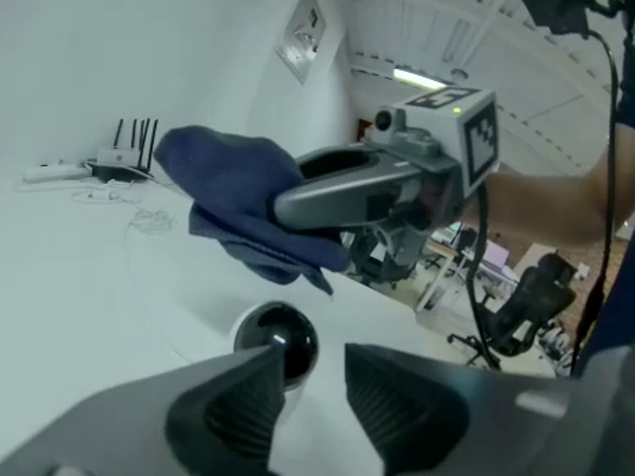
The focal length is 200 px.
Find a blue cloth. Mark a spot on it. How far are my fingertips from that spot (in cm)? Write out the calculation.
Where the fingertips would meet: pixel (320, 339), depth ≈ 11.0 cm
Blue cloth: pixel (233, 175), depth ≈ 10.3 cm
Ahead = object depth - fingertip depth = 10.3 - 11.0 = -0.7 cm
Right of the fingertips ≈ -4.8 cm
Down from the fingertips ≈ -9.1 cm
Distance = sqrt(ahead^2 + right^2 + down^2) = sqrt((-0.7)^2 + (-4.8)^2 + (-9.1)^2) = 10.3 cm
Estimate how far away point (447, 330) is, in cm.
172.5
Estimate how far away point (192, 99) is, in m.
0.788
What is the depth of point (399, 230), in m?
0.161
